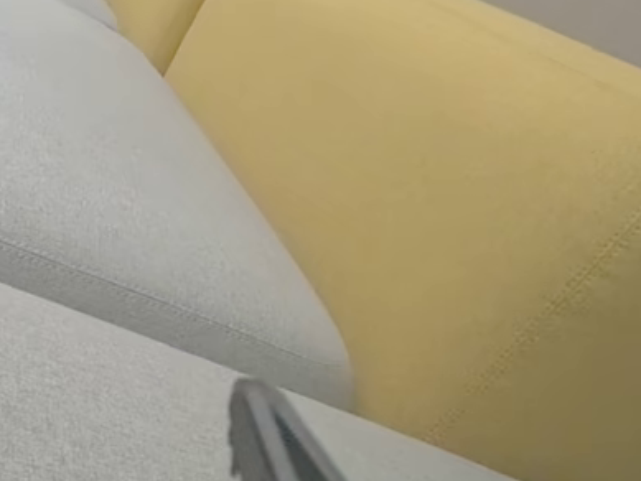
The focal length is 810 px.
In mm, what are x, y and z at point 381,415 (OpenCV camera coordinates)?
(58, 173, 832)

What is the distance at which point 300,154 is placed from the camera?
1132 mm

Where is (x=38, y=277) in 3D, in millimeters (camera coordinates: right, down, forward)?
(-211, 25, 594)

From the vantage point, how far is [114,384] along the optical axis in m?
0.404

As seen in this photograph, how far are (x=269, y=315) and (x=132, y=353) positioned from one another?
29.4 centimetres

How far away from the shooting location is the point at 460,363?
79.5cm

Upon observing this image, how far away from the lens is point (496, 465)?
80.9cm

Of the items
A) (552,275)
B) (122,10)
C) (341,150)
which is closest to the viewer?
(552,275)

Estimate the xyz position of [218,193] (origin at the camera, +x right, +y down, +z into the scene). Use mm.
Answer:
(-113, -54, 928)

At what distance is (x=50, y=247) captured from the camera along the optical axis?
0.608 m

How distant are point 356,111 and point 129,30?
998 millimetres

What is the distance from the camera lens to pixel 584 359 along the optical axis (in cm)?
77.9

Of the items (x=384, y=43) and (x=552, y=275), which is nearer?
(x=552, y=275)

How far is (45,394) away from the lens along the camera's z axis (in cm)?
35.3

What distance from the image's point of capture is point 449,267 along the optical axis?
2.765ft

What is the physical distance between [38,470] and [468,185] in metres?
0.641

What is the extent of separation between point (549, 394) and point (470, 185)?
0.215 meters

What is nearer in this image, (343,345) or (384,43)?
(343,345)

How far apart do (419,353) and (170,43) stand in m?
1.114

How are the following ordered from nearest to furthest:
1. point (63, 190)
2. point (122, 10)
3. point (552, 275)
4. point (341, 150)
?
point (63, 190), point (552, 275), point (341, 150), point (122, 10)

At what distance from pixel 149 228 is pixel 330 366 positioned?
8.51 inches

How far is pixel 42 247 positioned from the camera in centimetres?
60.2

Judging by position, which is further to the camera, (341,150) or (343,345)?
(341,150)
